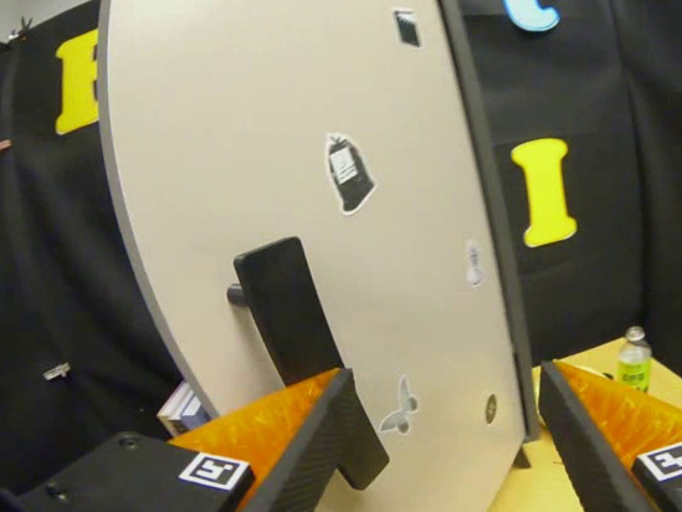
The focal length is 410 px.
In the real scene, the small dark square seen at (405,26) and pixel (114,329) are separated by 43.6 in, point to point.
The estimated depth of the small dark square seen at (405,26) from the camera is 11.8 in.
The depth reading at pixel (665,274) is 35.1 in.
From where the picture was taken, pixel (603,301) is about 39.3 in away.
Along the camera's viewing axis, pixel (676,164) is 30.3 in out.
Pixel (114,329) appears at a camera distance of 39.8 in.
